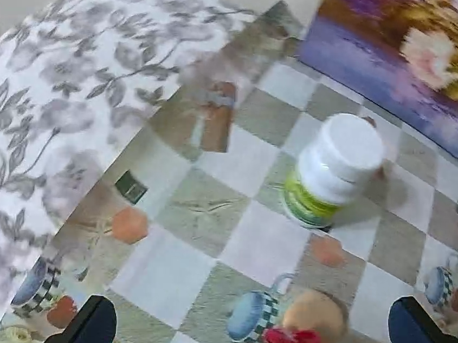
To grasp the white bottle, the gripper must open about 55mm.
